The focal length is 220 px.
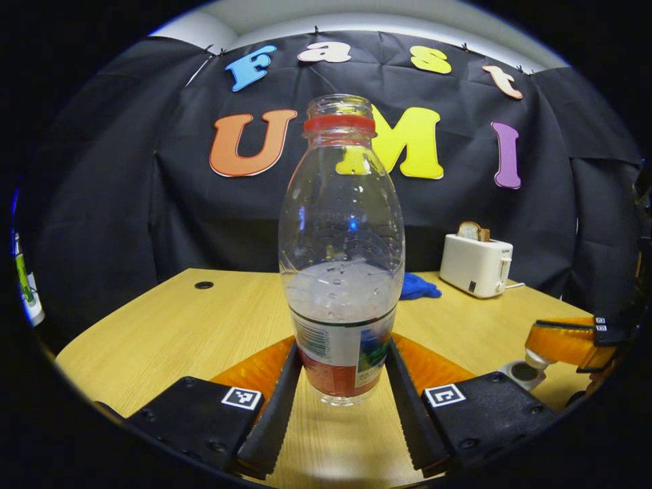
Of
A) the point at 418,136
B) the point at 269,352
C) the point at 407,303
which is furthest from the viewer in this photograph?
the point at 418,136

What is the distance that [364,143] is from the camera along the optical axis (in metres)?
0.09

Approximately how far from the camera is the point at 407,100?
1.871 feet

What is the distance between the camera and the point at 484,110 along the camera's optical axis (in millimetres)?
580

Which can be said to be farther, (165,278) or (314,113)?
(165,278)

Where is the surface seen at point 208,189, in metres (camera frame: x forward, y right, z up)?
(0.603, -0.380, 0.201)

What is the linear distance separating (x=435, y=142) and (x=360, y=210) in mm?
719

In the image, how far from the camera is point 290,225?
0.09 metres

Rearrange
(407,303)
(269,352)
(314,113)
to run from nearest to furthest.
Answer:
(314,113), (269,352), (407,303)

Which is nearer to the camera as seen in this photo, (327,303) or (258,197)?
(327,303)

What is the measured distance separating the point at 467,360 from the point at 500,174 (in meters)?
0.76

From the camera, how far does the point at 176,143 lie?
0.56 meters

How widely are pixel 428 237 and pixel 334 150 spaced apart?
0.62 meters

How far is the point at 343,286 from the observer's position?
0.09 meters

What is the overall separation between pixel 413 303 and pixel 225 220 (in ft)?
1.92

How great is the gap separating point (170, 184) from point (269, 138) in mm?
389

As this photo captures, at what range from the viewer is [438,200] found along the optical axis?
0.61 m

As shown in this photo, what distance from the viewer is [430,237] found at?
627 millimetres

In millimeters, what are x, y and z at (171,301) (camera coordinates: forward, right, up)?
(377, -346, -137)

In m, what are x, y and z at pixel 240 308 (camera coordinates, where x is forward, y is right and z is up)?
(0.392, -0.173, -0.142)

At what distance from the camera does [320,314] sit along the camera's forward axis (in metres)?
0.09

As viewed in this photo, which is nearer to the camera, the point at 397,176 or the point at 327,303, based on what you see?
the point at 327,303

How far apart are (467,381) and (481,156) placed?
0.85 meters
